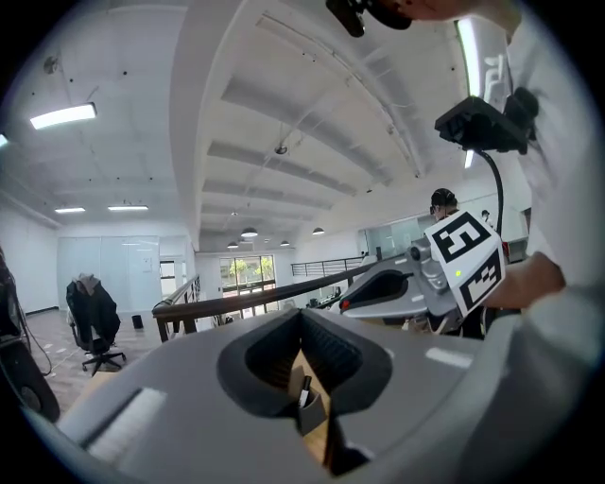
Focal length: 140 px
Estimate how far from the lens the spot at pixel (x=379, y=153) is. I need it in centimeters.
approx. 295.6 cm
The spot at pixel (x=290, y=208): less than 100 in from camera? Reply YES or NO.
NO
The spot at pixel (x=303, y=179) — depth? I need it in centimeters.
approx. 366.5 cm
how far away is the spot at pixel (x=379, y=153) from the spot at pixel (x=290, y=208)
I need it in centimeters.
approx. 341.5 cm
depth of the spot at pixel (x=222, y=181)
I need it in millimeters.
approx. 3430 mm
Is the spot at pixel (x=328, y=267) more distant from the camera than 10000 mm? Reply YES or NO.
NO
